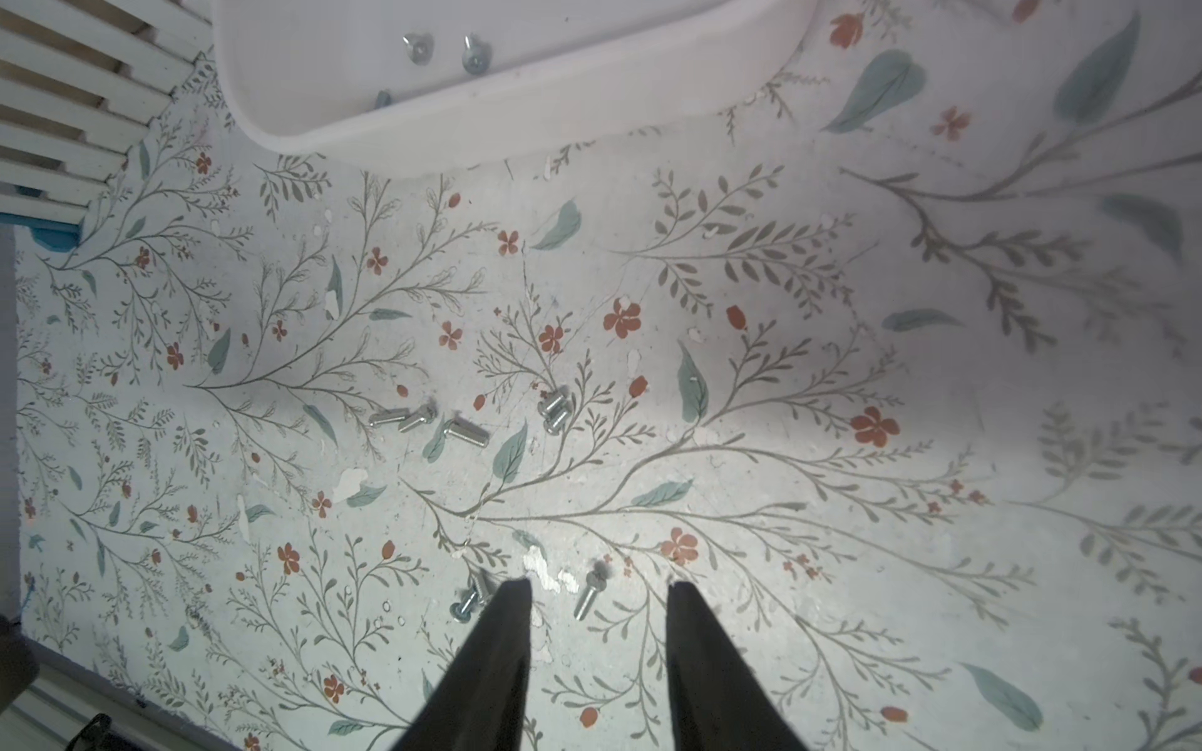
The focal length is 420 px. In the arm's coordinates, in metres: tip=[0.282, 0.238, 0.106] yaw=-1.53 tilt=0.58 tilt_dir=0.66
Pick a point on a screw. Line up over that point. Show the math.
Screw: at (595, 582)
Going straight down, the gripper lands at: (676, 491)
Gap right in the picture ≈ -0.037 m
Gap up in the picture ≈ -0.043 m
Picture right, in the arm's axes = (cos(yaw), sin(yaw)) = (cos(-1.53), sin(-1.53)) = (0.041, -0.999)
Picture up, in the arm's axes = (-sin(yaw), cos(yaw)) = (0.999, 0.041)
Move = gap right × picture right + gap up × picture up = -0.037 × (0.041, -0.999) + (-0.043) × (0.999, 0.041) = (-0.044, 0.035) m
Goal = tip + move = (0.282, 0.238) + (-0.044, 0.035) = (0.238, 0.273) m
Length of the move = √((-0.044)² + 0.035²) = 0.056 m
Already lined up (within 0.02 m)? 0.056 ≥ 0.02, so no
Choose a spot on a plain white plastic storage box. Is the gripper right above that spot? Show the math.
Plain white plastic storage box: at (595, 66)
Going straight down, the gripper lands at: (676, 491)
Gap right in the picture ≈ -0.011 m
Gap up in the picture ≈ 0.132 m
Picture right, in the arm's axes = (cos(yaw), sin(yaw)) = (cos(-1.53), sin(-1.53)) = (0.041, -0.999)
Picture up, in the arm's axes = (-sin(yaw), cos(yaw)) = (0.999, 0.041)
Move = gap right × picture right + gap up × picture up = -0.011 × (0.041, -0.999) + 0.132 × (0.999, 0.041) = (0.131, 0.016) m
Goal = tip + move = (0.282, 0.238) + (0.131, 0.016) = (0.413, 0.254) m
Length of the move = √(0.131² + 0.016²) = 0.132 m
Lined up (within 0.02 m)? 0.132 ≥ 0.02, so no
